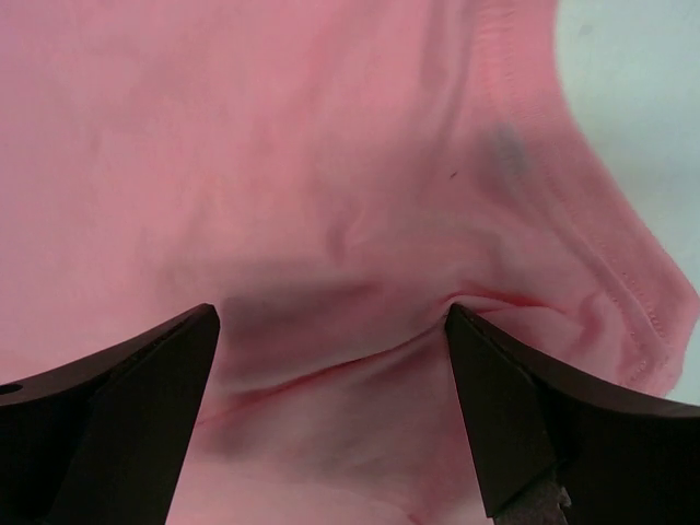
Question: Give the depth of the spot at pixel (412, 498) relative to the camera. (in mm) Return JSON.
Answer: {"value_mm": 169}

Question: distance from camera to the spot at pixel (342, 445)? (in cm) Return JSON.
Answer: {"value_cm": 16.5}

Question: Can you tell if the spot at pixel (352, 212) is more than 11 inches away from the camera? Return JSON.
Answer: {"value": false}

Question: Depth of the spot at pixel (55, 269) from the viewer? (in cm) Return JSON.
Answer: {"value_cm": 15.4}

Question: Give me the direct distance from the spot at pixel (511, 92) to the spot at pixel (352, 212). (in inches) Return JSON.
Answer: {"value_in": 2.4}

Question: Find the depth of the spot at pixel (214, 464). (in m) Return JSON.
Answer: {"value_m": 0.171}

